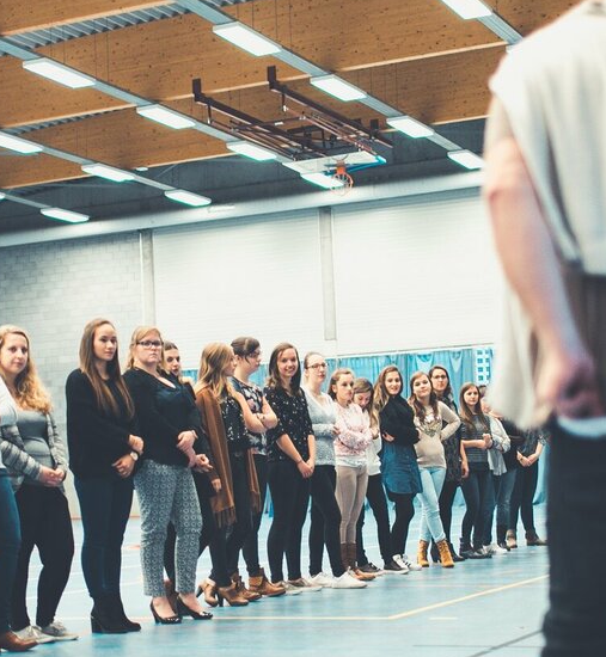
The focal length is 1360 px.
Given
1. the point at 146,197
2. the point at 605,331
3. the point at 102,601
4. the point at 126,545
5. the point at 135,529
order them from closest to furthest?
the point at 605,331, the point at 102,601, the point at 126,545, the point at 135,529, the point at 146,197

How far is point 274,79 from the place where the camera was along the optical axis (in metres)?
16.3

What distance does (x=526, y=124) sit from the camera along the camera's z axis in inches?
81.6

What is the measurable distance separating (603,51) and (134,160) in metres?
18.6

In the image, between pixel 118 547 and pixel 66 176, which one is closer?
pixel 118 547

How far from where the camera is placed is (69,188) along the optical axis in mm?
24338

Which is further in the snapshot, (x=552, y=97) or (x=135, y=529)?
(x=135, y=529)

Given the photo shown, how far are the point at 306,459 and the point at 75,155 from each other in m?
12.2

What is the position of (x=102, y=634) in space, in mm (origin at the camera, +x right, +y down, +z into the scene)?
(-969, 1479, 6469)

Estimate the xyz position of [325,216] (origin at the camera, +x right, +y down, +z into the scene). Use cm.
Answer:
(37, -185, 2285)

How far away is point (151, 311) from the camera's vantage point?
2405 centimetres

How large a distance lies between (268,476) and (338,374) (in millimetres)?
1525

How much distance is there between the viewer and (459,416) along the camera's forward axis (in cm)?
1129

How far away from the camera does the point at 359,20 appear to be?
15.2 m

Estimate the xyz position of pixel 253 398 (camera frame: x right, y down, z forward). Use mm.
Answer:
(-291, 415, 8063)

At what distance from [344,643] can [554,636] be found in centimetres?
378

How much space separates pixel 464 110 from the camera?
59.0 feet

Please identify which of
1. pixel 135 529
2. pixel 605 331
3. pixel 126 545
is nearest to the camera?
pixel 605 331

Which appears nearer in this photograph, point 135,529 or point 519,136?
point 519,136

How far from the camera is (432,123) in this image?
60.7ft

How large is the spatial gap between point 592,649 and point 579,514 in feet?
0.71

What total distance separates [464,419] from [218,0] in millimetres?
6573

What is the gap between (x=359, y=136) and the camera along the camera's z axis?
1899cm
